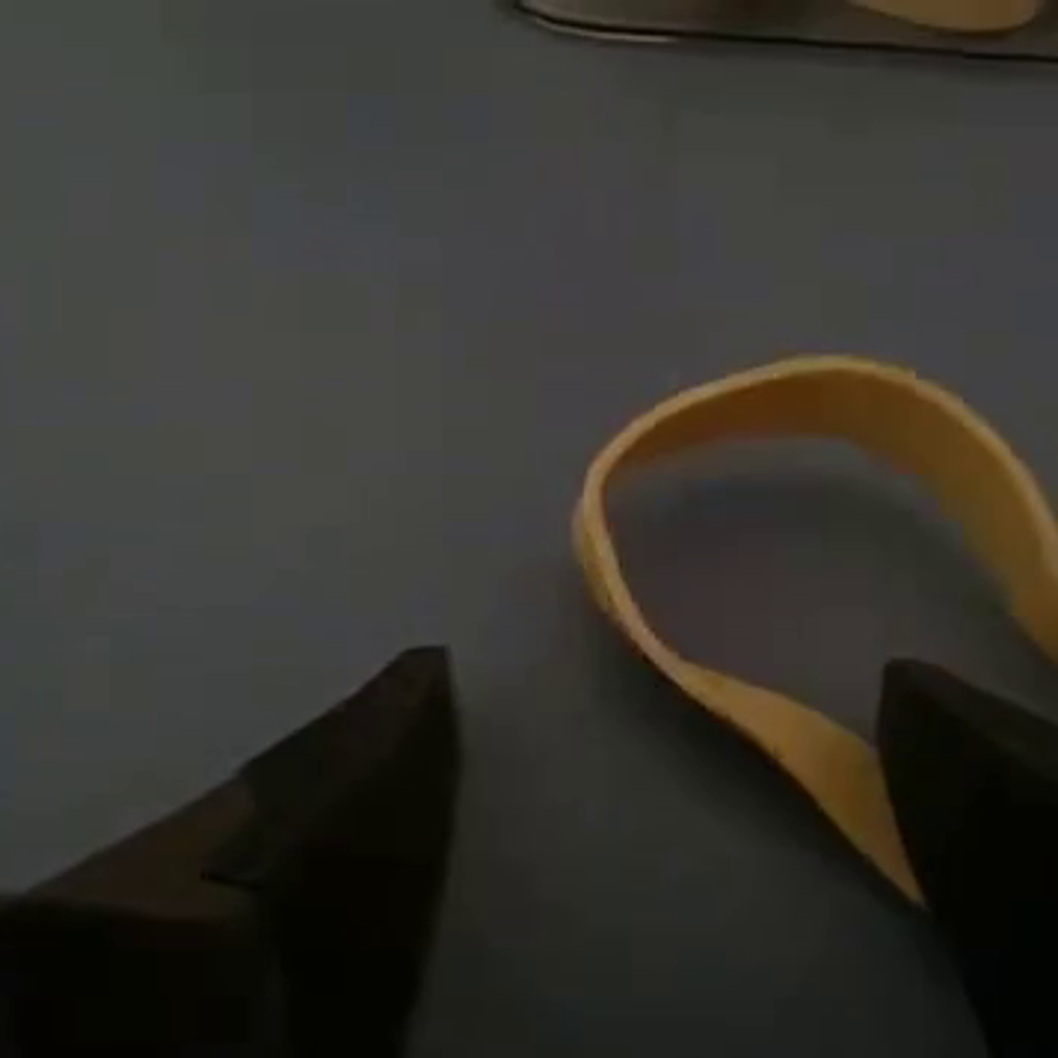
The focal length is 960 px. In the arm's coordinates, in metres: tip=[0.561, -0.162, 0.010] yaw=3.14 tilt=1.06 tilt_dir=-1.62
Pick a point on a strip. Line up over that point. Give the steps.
Strip: at (843, 398)
Going straight down, the gripper lands at: (673, 729)
Error right in the picture ~ 0.021 m
Error up in the picture ~ 0.038 m
Picture right, in the arm's axes = (cos(yaw), sin(yaw)) = (cos(3.14), sin(3.14)) = (-1.000, 0.002)
Picture up, in the arm's axes = (-sin(yaw), cos(yaw)) = (-0.002, -1.000)
Move = error right * picture right + error up * picture up = 0.021 * (-1.000, 0.002) + 0.038 * (-0.002, -1.000) = (-0.021, -0.038) m
Target = tip + move = (0.561, -0.162) + (-0.021, -0.038) = (0.540, -0.200) m
Length of the move = sqrt((-0.021)**2 + (-0.038)**2) = 0.043 m
Lined up before the move (within 0.02 m)? 0.043 >= 0.02, so no
